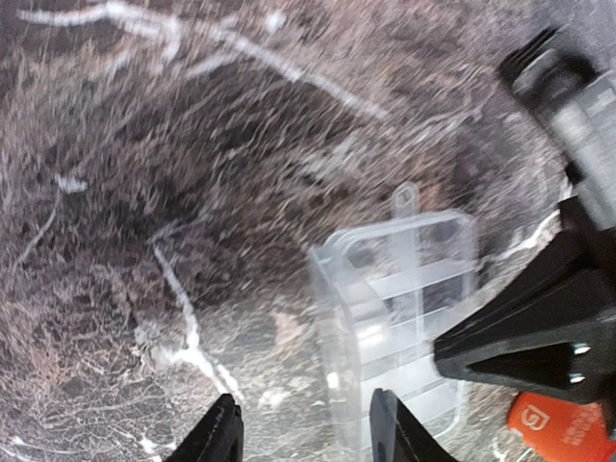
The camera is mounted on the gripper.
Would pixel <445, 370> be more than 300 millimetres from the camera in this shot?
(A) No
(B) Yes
A
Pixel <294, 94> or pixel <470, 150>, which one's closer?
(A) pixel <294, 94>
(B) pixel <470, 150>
A
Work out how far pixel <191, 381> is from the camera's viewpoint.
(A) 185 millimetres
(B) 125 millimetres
B
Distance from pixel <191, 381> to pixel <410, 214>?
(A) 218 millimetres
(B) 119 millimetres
B
